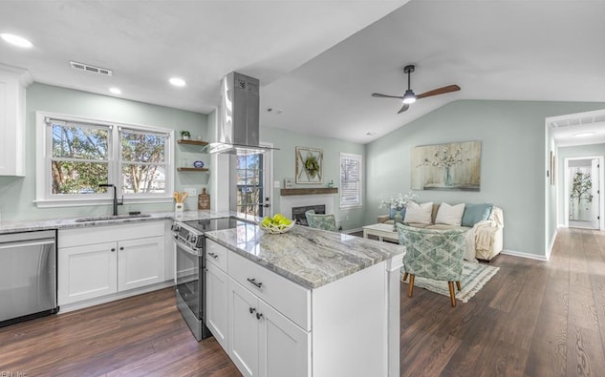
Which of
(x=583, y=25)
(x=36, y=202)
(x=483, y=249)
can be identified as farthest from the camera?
(x=483, y=249)

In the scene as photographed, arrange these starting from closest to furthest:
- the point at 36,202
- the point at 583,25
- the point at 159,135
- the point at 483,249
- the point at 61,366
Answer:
1. the point at 61,366
2. the point at 583,25
3. the point at 36,202
4. the point at 159,135
5. the point at 483,249

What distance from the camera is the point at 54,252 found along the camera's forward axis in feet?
7.58

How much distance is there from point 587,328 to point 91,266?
15.4 feet

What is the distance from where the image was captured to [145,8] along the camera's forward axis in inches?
61.1

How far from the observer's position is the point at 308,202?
5449 millimetres

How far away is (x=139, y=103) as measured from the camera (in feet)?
10.6

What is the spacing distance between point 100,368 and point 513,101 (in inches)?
257

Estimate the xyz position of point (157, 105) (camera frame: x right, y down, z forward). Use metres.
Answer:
(-1.98, -1.14, 3.36)

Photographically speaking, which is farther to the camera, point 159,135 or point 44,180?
point 159,135

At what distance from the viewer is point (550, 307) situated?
8.36 feet

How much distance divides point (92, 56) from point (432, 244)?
3593mm

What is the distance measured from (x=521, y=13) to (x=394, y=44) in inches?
44.2

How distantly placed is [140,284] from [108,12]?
2.59 meters

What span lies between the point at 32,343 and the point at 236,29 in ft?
9.65

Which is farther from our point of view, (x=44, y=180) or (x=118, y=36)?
(x=44, y=180)

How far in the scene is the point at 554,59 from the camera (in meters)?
2.73

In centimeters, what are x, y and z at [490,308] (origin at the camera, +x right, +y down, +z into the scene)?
(194, 124, 254)

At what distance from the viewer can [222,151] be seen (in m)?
2.52

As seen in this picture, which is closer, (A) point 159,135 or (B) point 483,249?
(A) point 159,135

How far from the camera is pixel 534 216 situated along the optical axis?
13.9 feet

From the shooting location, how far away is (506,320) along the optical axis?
232 centimetres

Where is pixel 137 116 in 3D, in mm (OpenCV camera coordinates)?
(-2162, -938, 3216)
